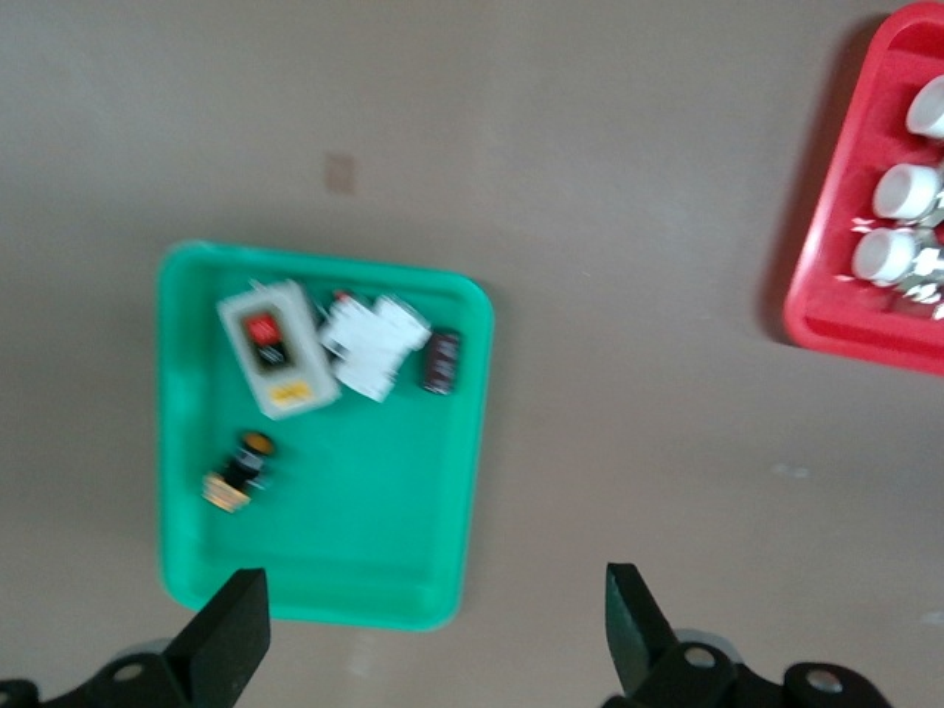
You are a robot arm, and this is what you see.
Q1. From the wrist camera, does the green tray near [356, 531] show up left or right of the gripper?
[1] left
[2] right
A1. 1

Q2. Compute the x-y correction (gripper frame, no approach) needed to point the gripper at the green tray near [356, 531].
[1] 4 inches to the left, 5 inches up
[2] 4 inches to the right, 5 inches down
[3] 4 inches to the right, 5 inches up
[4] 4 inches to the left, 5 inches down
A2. 4

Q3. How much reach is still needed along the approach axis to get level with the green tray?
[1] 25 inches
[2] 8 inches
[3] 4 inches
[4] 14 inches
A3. 4

